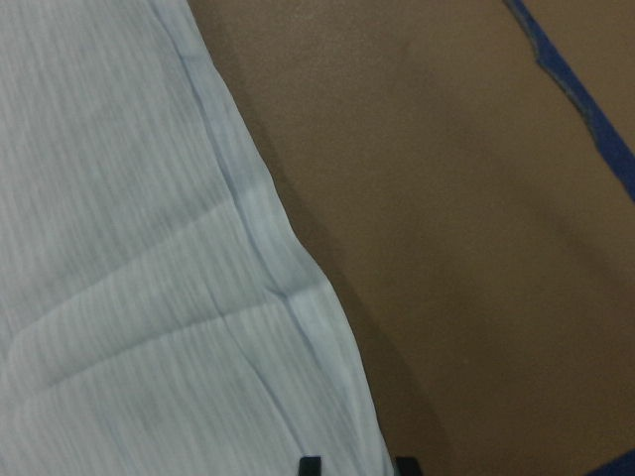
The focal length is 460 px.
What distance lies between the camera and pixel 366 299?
17.4cm

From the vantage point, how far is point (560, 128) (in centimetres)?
17.5

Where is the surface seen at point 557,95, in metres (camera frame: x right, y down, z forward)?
(0.092, -0.055, 0.177)

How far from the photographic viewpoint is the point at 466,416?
16.4cm

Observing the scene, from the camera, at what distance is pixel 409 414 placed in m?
0.166

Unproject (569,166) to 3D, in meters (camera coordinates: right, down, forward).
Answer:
(0.094, -0.027, 0.173)

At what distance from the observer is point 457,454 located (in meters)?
0.162

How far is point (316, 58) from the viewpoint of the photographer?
7.56 inches

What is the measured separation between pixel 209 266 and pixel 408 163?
8.8 cm

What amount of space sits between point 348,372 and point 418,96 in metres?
0.111

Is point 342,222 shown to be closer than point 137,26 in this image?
Yes

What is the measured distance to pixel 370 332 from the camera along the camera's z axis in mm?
172

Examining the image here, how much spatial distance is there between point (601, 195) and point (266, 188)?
0.127 metres

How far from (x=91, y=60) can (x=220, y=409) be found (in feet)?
0.523

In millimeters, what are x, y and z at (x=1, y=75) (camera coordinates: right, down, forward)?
(-145, -73, 208)

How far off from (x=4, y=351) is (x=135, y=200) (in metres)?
0.081

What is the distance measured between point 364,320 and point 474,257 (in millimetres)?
48

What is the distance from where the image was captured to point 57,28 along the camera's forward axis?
20.8 cm

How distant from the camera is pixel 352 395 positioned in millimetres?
167

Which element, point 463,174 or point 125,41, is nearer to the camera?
point 463,174

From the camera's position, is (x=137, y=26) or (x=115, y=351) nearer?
(x=115, y=351)
